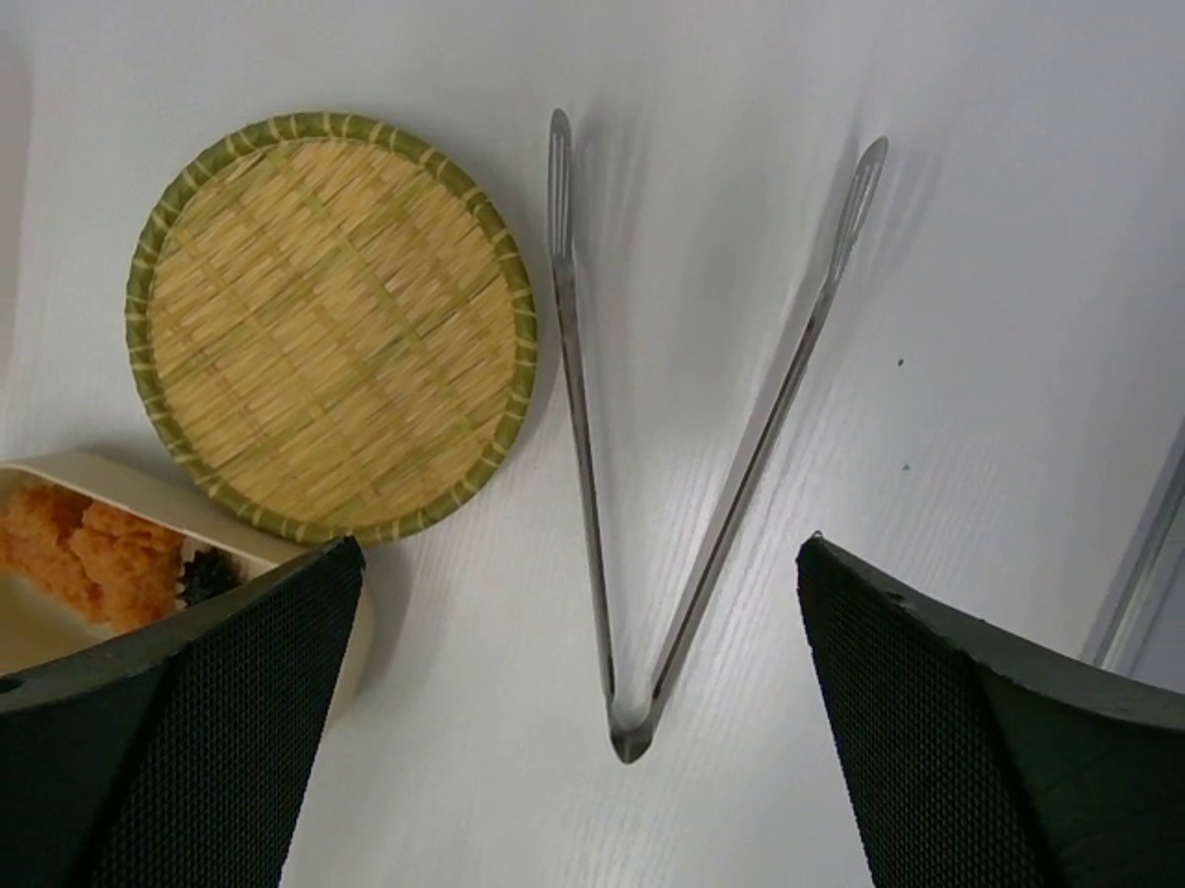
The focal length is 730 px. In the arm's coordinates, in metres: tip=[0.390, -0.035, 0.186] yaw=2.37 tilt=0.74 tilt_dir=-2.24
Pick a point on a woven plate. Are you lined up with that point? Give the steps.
Woven plate: at (330, 306)
Spot straight below the gripper: (614, 441)
Offset right in the image ≈ -0.123 m
Offset up in the image ≈ 0.058 m
Image right, in the arm's axes = (cos(yaw), sin(yaw)) = (cos(2.37), sin(2.37)) = (-0.717, 0.697)
Image up, in the arm's axes = (-sin(yaw), cos(yaw)) = (-0.697, -0.717)
Move = offset right · image right + offset up · image up = -0.123 · (-0.717, 0.697) + 0.058 · (-0.697, -0.717) = (0.048, -0.127) m
Target = tip + move = (0.390, -0.035) + (0.048, -0.127) = (0.438, -0.162) m
Distance to move = √(0.048² + (-0.127)²) = 0.136 m
Lined up (within 0.02 m)? 0.136 ≥ 0.02, so no
